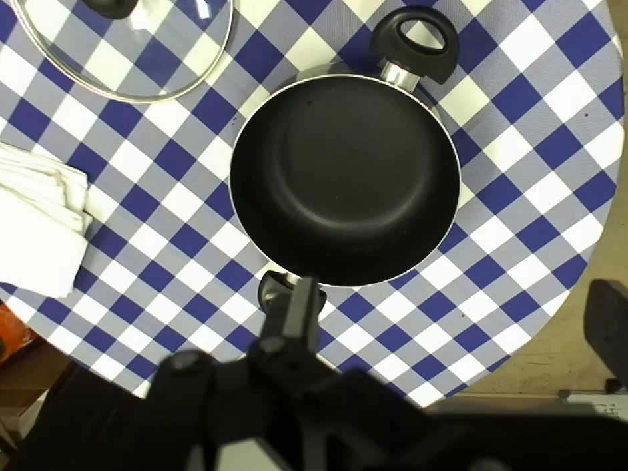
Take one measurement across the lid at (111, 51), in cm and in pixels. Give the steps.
Real size ≈ 20.8 cm
Endpoints: (42, 51), (222, 51)
Apparent size = 222 - 42 = 180 px
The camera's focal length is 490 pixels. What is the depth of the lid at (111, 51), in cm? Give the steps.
Distance from the camera = focal length * real size / apparent size = 490 * 20.8 / 180 = 56.6 cm
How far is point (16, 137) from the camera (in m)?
0.62
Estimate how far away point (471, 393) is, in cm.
184.5
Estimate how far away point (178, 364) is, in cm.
10.4
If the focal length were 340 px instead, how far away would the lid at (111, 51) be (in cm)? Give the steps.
Distance from the camera = focal length * real size / apparent size = 340 * 20.8 / 180 = 39.3 cm
